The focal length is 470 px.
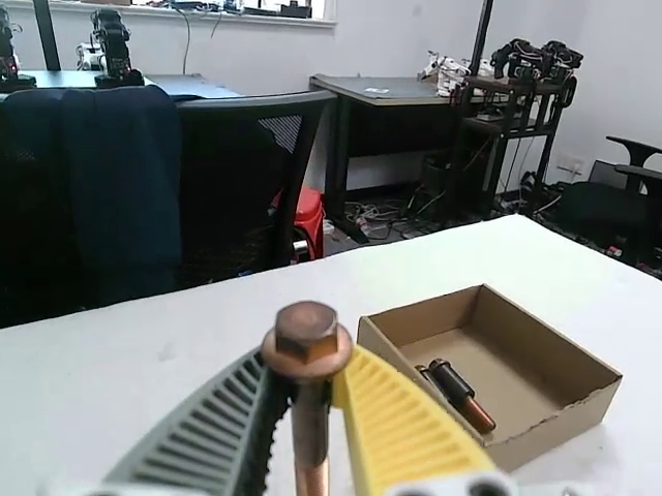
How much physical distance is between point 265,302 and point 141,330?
0.126 metres

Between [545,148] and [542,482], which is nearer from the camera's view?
[542,482]

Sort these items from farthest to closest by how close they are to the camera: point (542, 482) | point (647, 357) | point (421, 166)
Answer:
point (421, 166) → point (647, 357) → point (542, 482)

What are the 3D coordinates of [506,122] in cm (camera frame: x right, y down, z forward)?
(72.3, -53.1, 194.5)

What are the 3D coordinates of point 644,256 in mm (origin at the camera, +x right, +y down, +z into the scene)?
(1072, 23, 1605)

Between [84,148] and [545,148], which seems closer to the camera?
[84,148]

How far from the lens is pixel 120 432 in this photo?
1.142ft

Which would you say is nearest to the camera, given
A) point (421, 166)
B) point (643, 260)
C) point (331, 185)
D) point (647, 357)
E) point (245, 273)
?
point (647, 357)

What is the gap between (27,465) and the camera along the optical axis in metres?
0.320

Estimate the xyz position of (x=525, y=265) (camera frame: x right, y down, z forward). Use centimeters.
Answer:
(25.6, 2.0, 61.9)

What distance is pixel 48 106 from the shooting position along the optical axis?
46.1 centimetres

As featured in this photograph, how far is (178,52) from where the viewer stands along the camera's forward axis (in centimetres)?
193.2

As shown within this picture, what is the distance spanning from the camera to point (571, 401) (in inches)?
15.62

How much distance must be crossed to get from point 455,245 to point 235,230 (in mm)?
349

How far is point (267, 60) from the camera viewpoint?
84.02 inches

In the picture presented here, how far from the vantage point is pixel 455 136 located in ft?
7.336

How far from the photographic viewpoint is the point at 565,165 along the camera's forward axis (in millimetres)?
2532

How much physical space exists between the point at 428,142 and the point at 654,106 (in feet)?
3.412

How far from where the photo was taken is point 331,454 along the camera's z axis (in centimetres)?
34.0

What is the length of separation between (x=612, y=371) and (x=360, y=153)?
2130 mm

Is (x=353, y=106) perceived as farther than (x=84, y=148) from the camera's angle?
Yes

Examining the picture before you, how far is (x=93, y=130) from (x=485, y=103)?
202.3 cm

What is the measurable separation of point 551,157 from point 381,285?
7.904ft
